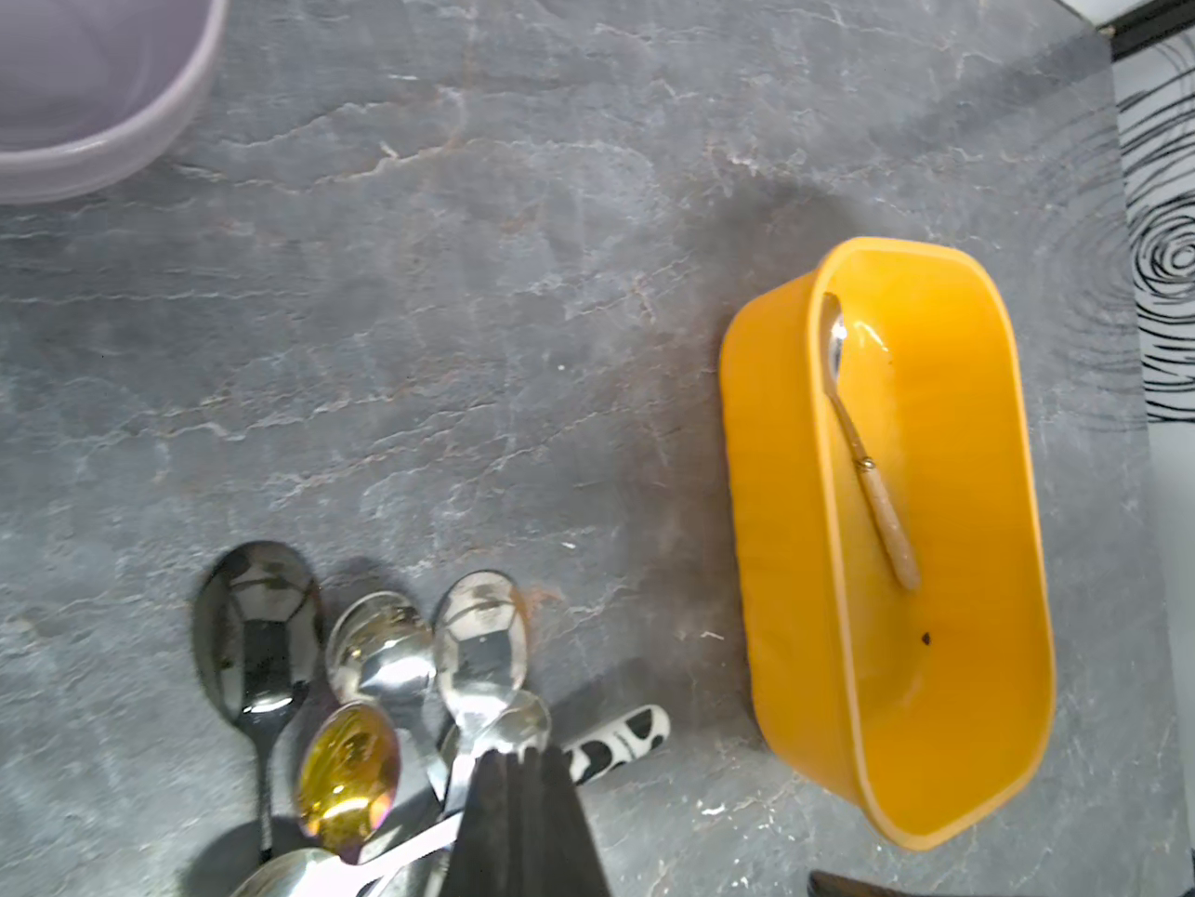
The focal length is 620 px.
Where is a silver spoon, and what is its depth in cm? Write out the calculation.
Position in the image: (378, 649)
Edge pixels: (342, 702), (429, 693)
Apparent span = √((429 - 342)² + (702 - 693)²) = 87 px
Real span ≈ 3.1 cm
Distance from the camera = focal length · real span / apparent span = 620 · 3.1 / 87 = 22.1 cm
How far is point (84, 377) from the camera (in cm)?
19.2
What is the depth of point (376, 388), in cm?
23.4
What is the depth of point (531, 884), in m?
0.066
